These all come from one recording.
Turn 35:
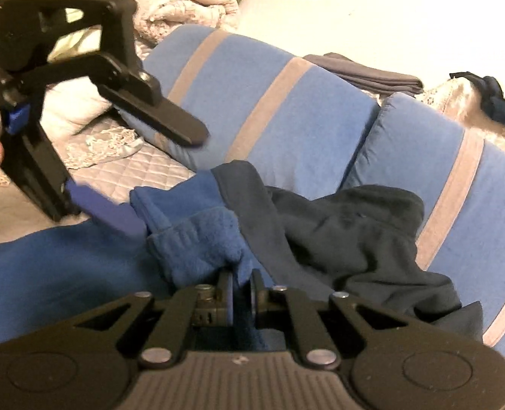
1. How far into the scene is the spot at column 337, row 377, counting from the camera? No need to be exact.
0.05 m or so.
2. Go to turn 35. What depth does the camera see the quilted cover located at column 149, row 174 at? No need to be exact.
Estimated at 0.52 m.
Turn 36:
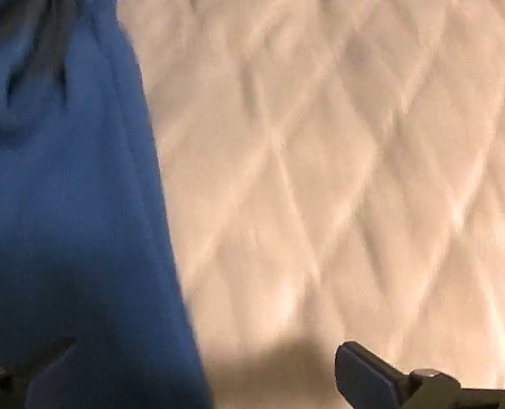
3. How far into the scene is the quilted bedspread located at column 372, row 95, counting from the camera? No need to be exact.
The camera is 0.22 m from the quilted bedspread located at column 372, row 95.
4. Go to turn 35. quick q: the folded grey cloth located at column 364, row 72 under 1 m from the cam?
yep
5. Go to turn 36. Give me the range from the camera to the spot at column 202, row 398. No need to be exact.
About 0.18 m.
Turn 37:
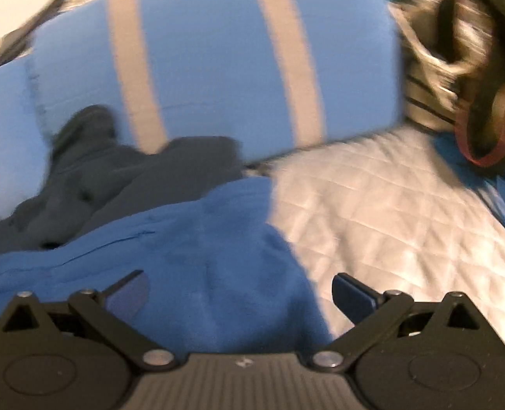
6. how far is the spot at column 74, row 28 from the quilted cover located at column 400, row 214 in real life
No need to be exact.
approx 0.52 m
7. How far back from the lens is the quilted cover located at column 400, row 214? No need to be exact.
0.30 m or so.
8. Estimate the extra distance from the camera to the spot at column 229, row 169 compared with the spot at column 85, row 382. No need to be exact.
by 0.30 m
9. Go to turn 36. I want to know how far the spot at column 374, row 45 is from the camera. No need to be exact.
Approximately 0.24 m.
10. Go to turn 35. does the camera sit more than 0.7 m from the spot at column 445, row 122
nope
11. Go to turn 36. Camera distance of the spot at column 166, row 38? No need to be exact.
The spot at column 166, row 38 sits about 0.27 m away.
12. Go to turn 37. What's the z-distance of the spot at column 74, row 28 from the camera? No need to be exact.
Somewhere near 0.30 m.
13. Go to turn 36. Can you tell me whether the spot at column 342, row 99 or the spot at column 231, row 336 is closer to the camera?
The spot at column 231, row 336 is closer.
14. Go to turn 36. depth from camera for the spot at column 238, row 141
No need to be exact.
Depth: 0.23 m.
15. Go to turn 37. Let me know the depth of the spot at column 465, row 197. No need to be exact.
About 0.30 m.
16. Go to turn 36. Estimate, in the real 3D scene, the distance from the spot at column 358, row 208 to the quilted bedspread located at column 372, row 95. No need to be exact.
Roughly 0.06 m in a straight line.
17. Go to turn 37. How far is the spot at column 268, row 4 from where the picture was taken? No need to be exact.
Its depth is about 0.32 m.
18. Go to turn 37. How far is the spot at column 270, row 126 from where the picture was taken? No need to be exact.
Looks like 0.39 m.
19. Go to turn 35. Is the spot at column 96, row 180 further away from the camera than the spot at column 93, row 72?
yep
